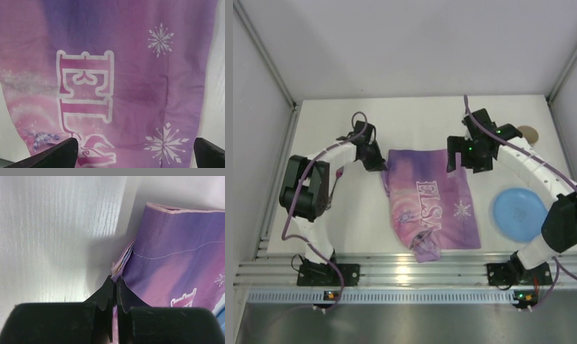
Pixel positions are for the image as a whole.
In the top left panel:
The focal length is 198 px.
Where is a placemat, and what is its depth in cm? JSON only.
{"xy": [130, 66], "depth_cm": 25.3}
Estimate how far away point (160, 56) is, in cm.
23.8
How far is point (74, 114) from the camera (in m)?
0.278
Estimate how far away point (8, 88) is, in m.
0.282
